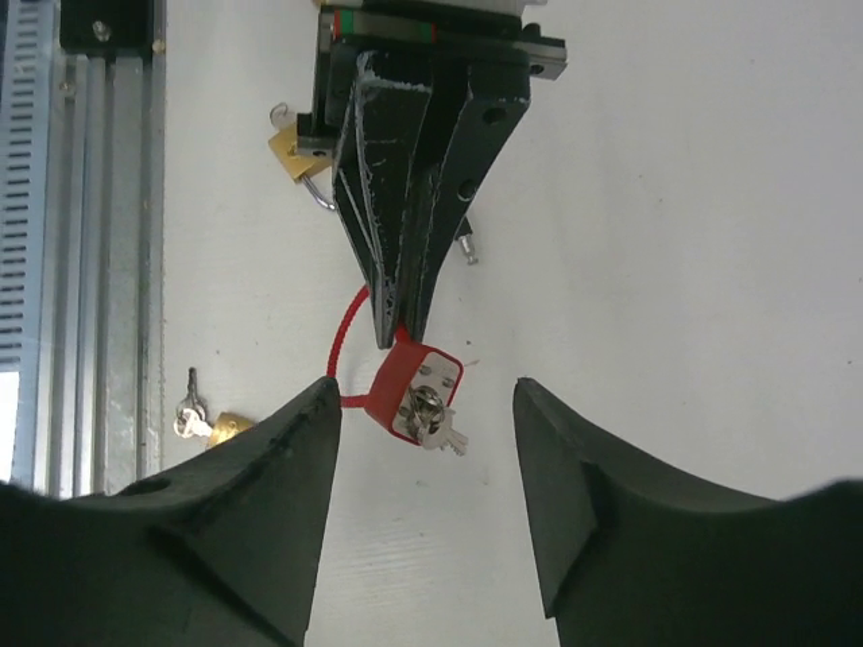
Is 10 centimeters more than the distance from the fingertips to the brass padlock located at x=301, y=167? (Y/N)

N

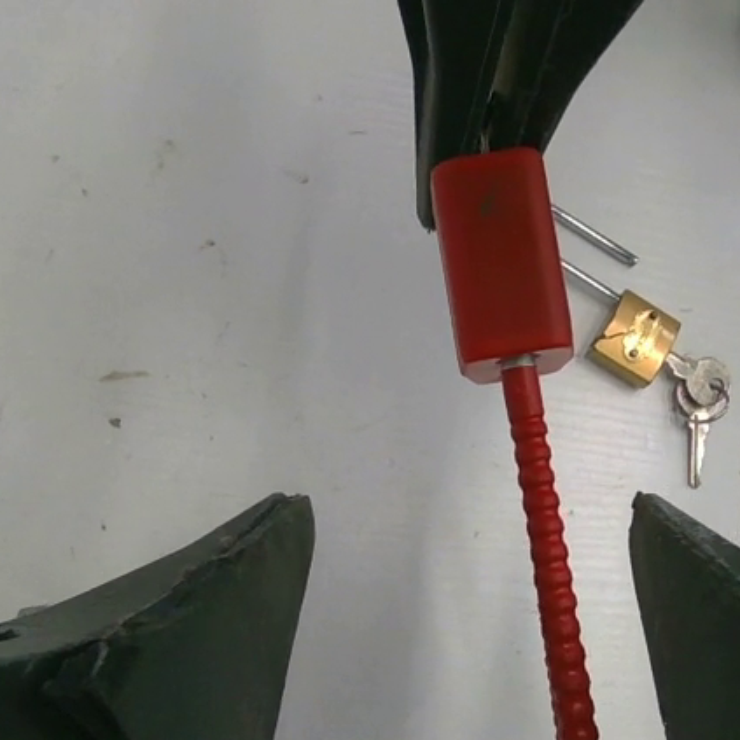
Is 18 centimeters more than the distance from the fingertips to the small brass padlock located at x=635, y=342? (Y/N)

Y

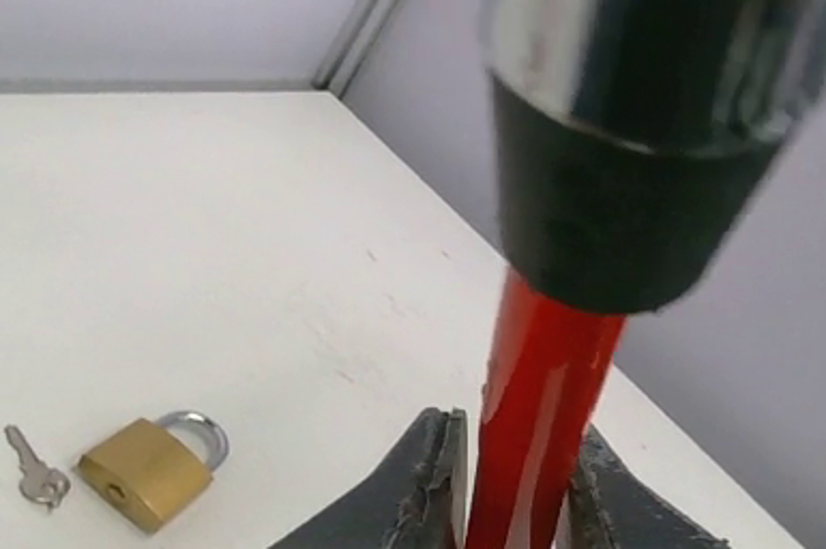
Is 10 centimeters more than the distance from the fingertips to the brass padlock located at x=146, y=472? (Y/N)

N

